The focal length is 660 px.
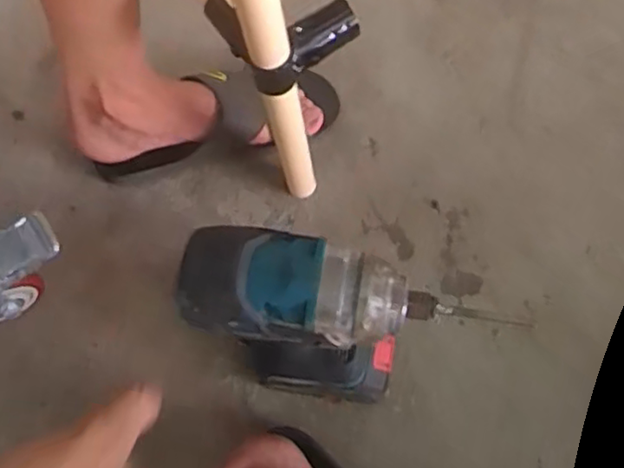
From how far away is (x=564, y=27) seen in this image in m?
0.705

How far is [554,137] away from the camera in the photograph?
2.165 feet

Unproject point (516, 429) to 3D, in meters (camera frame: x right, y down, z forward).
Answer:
(0.176, 0.168, 0.563)

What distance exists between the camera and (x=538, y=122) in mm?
667

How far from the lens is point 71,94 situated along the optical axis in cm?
56.3

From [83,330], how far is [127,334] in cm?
4.3

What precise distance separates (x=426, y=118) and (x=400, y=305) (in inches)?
13.86

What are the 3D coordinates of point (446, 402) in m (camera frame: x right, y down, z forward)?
(0.120, 0.150, 0.581)

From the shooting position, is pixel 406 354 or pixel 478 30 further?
pixel 478 30

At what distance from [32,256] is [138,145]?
0.490ft

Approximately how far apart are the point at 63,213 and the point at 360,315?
0.407 metres

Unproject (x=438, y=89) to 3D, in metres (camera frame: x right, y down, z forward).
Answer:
(0.133, -0.151, 0.686)

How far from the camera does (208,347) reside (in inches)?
23.70

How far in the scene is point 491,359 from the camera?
586 mm

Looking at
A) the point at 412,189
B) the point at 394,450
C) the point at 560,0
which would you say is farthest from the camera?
the point at 560,0

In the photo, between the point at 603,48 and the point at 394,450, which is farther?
the point at 603,48

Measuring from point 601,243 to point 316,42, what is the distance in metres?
0.343

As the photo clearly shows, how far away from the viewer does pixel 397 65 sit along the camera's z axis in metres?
0.702

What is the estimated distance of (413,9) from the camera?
0.720 m

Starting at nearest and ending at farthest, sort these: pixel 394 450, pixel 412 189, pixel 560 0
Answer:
pixel 394 450 → pixel 412 189 → pixel 560 0

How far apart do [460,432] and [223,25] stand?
388 millimetres

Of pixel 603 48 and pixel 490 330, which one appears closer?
pixel 490 330

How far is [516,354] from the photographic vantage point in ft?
1.925
